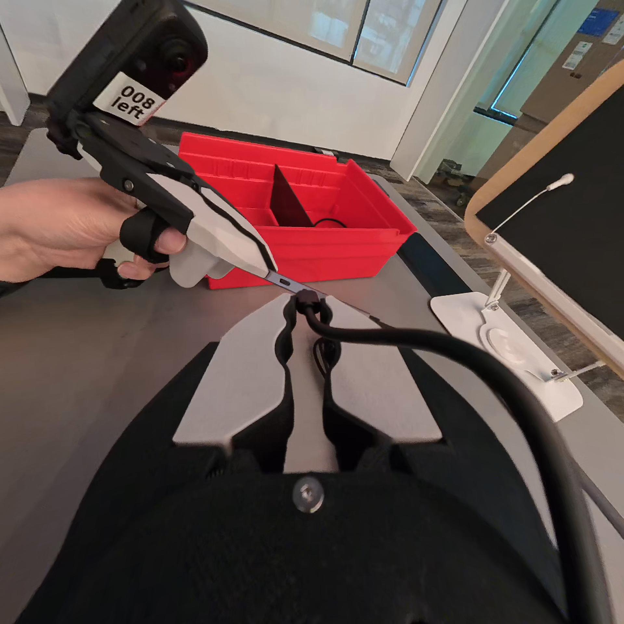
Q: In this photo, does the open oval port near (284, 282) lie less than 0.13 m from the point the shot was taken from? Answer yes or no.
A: No.
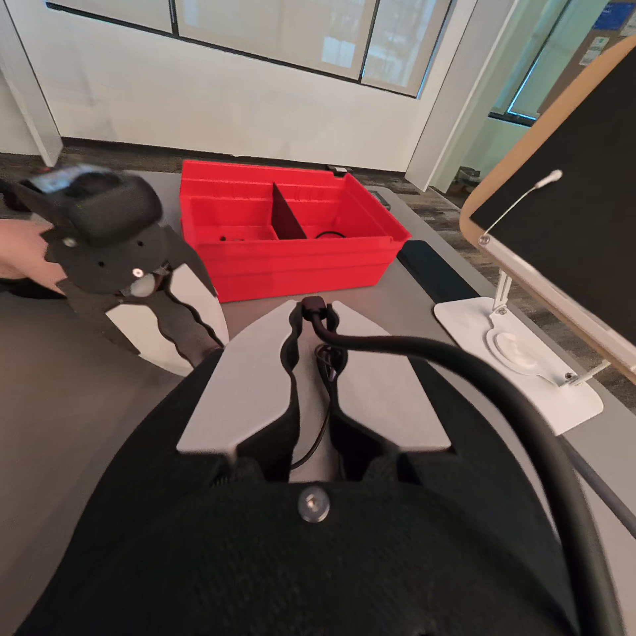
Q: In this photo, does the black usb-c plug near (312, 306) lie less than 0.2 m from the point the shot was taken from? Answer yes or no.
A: Yes.
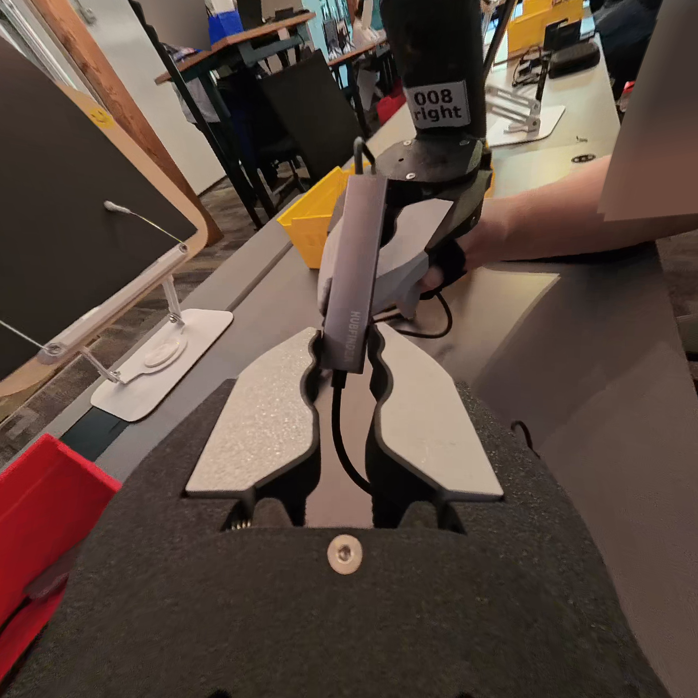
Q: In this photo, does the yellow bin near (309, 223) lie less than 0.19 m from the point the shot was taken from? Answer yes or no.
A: No.
